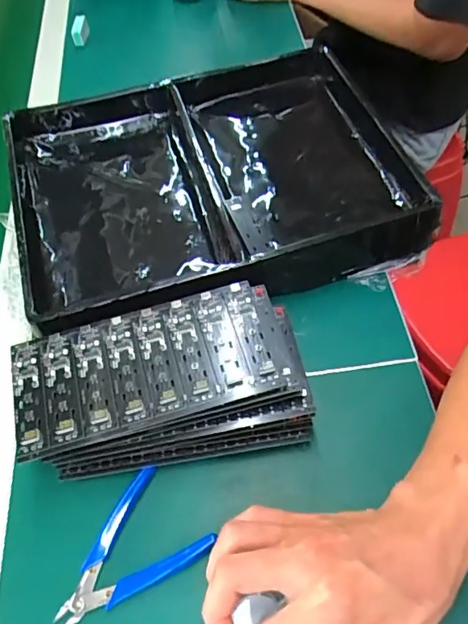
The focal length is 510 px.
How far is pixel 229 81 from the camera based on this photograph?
0.578m

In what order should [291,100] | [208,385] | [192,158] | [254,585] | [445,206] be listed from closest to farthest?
[254,585]
[208,385]
[192,158]
[291,100]
[445,206]

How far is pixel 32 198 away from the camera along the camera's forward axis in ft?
1.713

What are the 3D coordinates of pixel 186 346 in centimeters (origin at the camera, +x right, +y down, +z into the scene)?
(-3.6, 2.7, 38.8)

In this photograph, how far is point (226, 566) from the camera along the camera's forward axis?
26.3 cm

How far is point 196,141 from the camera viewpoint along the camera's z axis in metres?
0.551

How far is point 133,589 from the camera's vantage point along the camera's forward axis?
1.129ft

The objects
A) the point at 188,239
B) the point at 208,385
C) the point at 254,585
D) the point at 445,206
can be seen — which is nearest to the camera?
the point at 254,585

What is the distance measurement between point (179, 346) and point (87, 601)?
191 millimetres

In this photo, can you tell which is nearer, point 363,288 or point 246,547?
point 246,547

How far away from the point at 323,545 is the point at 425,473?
0.086m

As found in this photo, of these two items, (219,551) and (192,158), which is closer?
(219,551)

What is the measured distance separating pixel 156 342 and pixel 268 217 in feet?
0.572

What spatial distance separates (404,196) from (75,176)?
342mm

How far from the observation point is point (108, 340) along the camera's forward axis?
397 mm

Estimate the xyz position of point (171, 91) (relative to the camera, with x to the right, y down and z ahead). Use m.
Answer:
(-0.068, -0.241, 0.566)

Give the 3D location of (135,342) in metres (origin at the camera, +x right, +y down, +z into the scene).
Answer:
(-0.077, 0.024, 0.395)

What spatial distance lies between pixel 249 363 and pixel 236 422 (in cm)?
4.6

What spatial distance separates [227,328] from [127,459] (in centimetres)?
12.6

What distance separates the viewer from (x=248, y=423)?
37.6cm

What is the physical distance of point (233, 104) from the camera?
59.9 centimetres

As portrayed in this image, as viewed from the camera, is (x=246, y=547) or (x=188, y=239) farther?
(x=188, y=239)

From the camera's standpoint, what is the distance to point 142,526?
37.7 centimetres
